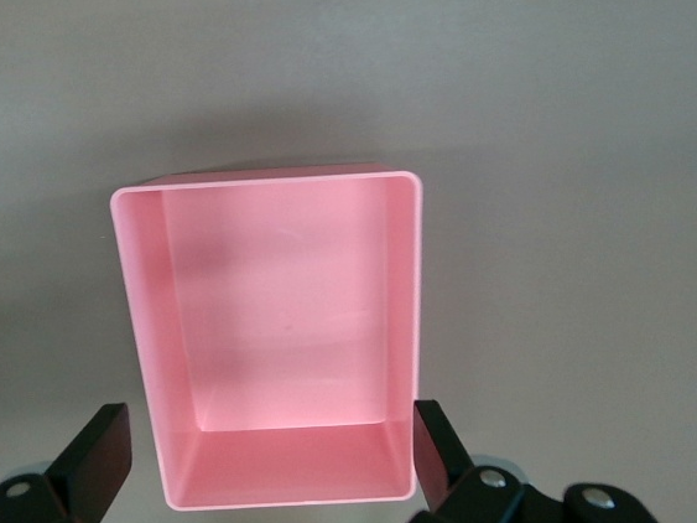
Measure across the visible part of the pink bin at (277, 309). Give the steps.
True span ≈ 24.4 cm
Edges: (137, 344), (419, 330)
Apparent span = √((419 − 137)² + (344 − 330)²) = 282 px
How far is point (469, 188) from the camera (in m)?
0.47
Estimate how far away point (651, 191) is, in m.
0.47
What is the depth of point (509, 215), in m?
0.47
